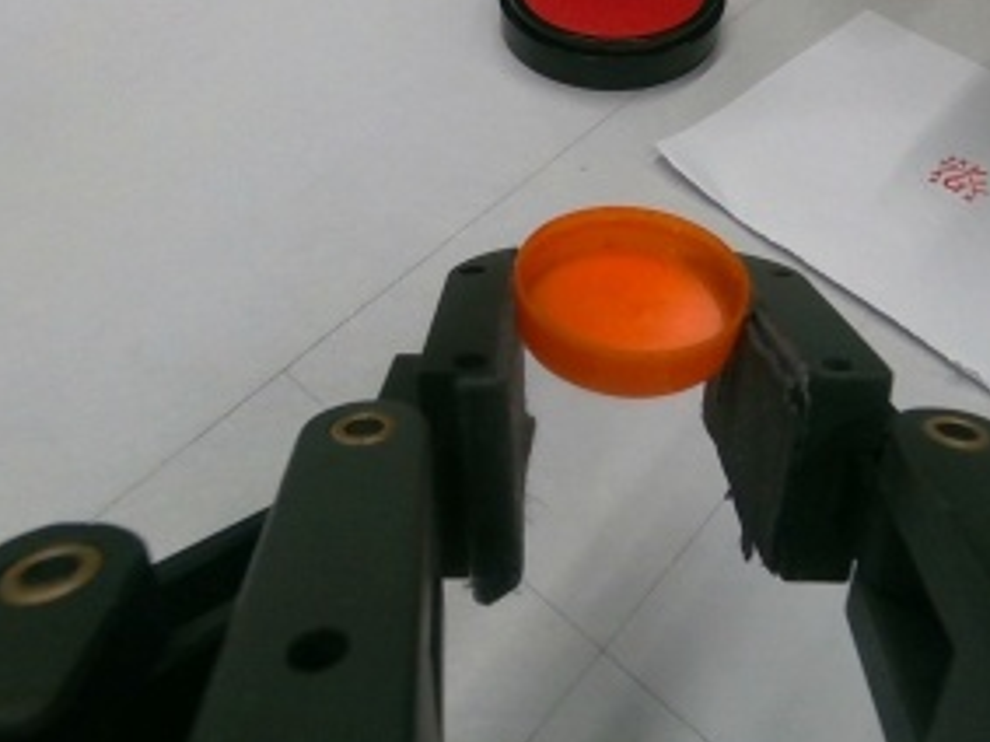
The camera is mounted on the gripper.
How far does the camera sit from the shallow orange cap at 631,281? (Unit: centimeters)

8.4

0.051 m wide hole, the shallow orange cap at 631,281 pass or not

Yep.

